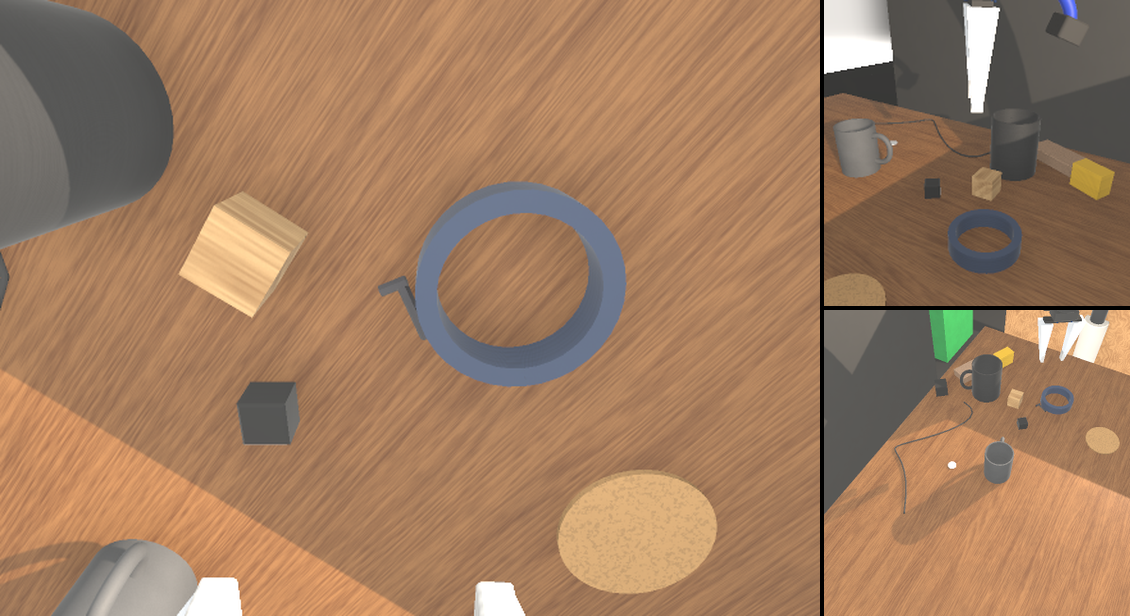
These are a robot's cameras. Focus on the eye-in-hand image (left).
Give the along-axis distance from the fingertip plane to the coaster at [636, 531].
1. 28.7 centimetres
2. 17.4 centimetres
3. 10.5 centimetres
2
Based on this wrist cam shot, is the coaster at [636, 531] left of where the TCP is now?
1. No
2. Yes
1
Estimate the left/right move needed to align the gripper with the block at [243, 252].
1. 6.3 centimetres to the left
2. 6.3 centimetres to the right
1
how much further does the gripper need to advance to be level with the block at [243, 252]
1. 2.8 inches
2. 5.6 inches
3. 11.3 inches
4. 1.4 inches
2
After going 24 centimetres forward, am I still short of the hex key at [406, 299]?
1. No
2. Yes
1
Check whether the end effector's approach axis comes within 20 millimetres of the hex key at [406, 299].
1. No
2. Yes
2
